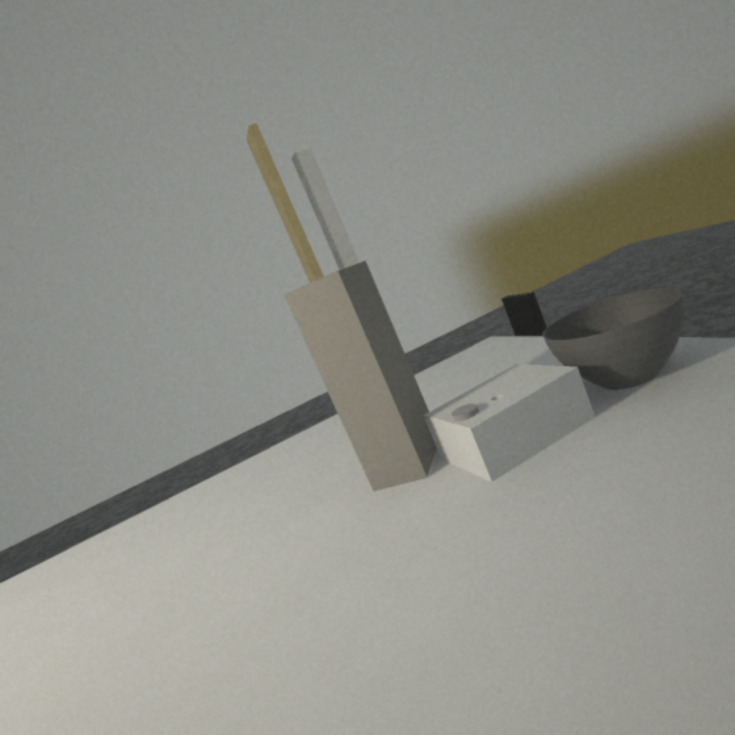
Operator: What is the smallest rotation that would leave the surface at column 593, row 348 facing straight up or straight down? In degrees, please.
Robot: 80
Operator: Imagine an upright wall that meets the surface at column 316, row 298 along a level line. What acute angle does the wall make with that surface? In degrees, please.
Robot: 0
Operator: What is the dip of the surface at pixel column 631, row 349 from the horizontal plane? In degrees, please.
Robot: 71
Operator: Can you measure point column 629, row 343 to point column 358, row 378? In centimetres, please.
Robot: 28.5
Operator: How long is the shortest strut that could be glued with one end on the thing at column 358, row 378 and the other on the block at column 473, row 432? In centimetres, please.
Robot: 1.3
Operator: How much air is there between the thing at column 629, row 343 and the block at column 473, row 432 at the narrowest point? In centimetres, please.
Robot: 2.0
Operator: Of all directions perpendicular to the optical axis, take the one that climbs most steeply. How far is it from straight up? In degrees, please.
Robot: 10
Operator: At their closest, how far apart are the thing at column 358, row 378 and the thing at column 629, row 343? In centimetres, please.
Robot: 16.4
